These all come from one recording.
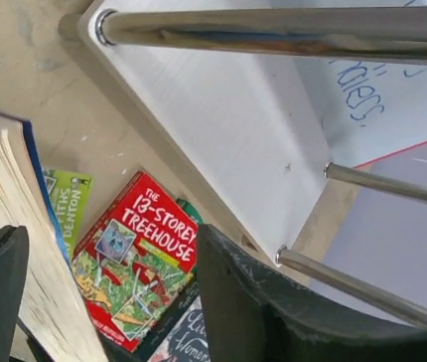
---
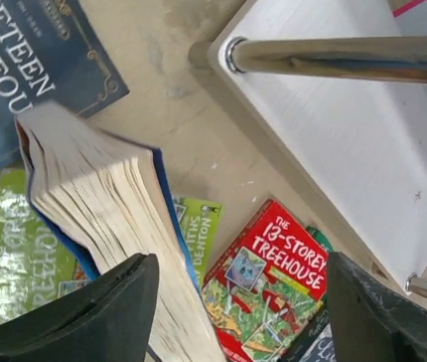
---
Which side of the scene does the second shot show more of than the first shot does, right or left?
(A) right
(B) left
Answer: (B) left
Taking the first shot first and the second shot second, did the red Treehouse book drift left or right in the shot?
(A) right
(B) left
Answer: (A) right
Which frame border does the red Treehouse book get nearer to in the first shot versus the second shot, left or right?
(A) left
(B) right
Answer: (A) left
